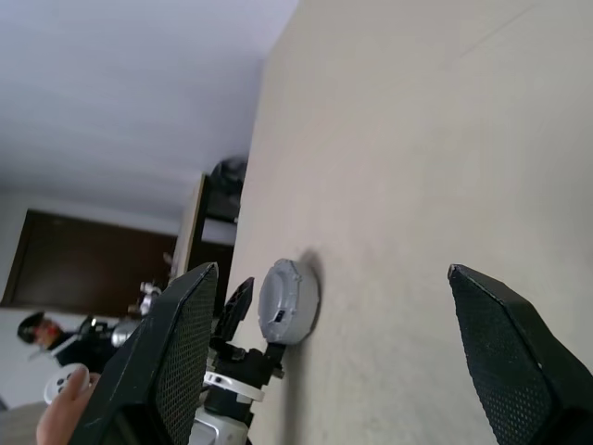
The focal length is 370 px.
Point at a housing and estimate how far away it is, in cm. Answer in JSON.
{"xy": [288, 301], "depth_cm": 36.5}
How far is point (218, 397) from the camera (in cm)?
33.4
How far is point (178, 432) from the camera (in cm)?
7.1
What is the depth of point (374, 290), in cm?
29.0
